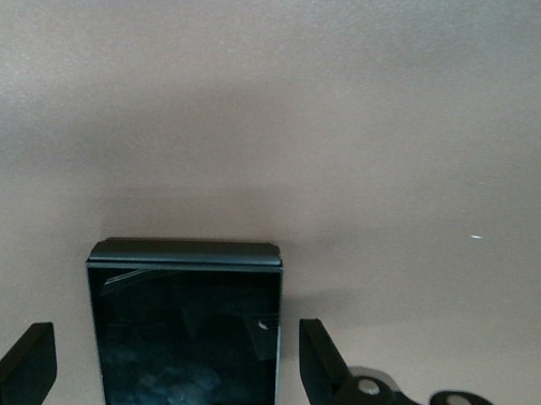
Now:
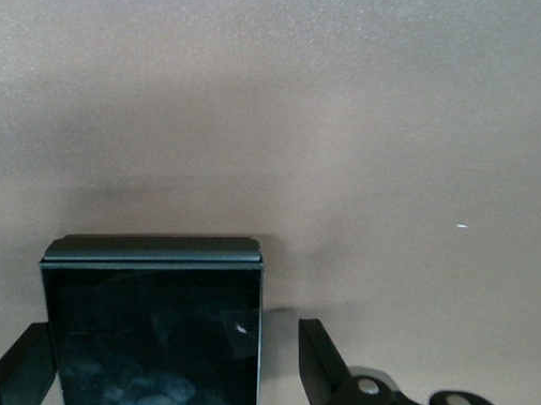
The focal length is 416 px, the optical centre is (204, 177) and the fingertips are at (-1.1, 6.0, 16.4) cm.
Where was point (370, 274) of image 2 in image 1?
[379, 269]
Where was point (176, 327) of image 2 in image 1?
[204, 322]
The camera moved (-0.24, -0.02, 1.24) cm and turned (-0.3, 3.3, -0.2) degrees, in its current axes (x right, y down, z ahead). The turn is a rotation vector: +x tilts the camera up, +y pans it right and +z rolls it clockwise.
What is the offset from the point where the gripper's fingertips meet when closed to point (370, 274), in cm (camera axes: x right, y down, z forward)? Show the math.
Same point in image 1: (379, 269)
Lens distortion: small
With the camera's turn undone = (379, 269) rotated by (0.3, -3.3, 0.2) degrees = (351, 265)
Disparity in x = 351 - 370 = -19 px
Pixels from centre = 351 - 204 = 147 px
Depth = (focal length × move right - pixels from centre × move ahead) / disparity = (416 × (-0.24) - 147 × 1.24) / (-19) = (-99.84 - 182.28) / (-19) = -282.12 / (-19) = 14.8 cm
Right of the camera = (x - centre x) × depth / focal length = (370 - 204) × 14.8 / 416 = 5.9 cm
Down from the camera = (y - centre y) × depth / focal length = (274 - 177) × 14.8 / 416 = 3.5 cm
From the fingertips = (right, down, depth) - fingertips = (5.9, 3.5, 14.8) - (-1.1, 6.0, 16.4) = (7.0, -2.5, -1.6) cm
Would closing now pinch that exact spot? no
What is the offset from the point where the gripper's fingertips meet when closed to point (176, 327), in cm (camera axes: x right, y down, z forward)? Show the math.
Same point in image 1: (204, 322)
Lens distortion: small
With the camera's turn undone = (204, 322) rotated by (0.3, -3.3, 0.2) degrees = (180, 320)
Disparity in y = 320 - 327 = -7 px, too small to triangulate
Depth ≈ 13.0 cm
Right of the camera = (x - centre x) × depth / focal length = (176 - 204) × 13.0 / 416 = -0.9 cm
Down from the camera = (y - centre y) × depth / focal length = (327 - 177) × 13.0 / 416 = 4.7 cm
From the fingertips = (right, down, depth) - fingertips = (-0.9, 4.7, 13.0) - (-1.1, 6.0, 16.4) = (0.2, -1.3, -3.4) cm
Would closing now pinch that exact spot? maybe
